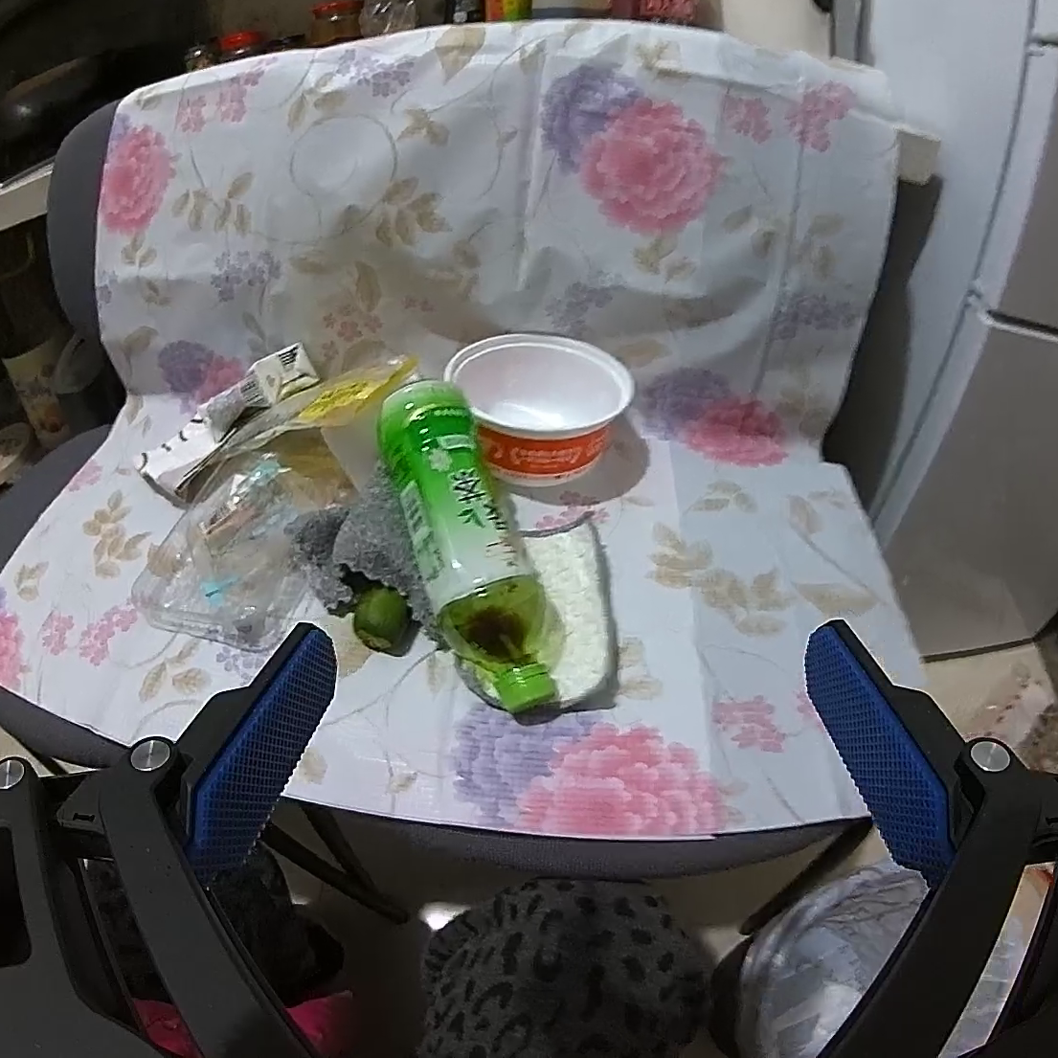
the green plastic bottle seen at (x=480, y=580) z-depth (cm)	31
gripper opening for the green plastic bottle seen at (x=480, y=580) (cm)	6
distance from camera to the floral cloth seen at (x=683, y=199) (cm)	43
